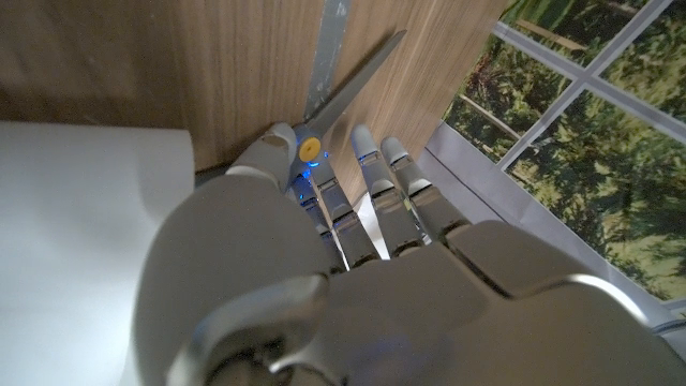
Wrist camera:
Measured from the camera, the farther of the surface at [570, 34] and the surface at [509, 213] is the surface at [509, 213].
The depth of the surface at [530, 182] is thirty-one centimetres.
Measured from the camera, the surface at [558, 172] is twenty-eight centimetres away.
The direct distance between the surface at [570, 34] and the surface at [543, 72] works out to three centimetres.
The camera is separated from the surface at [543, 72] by twenty-seven centimetres.
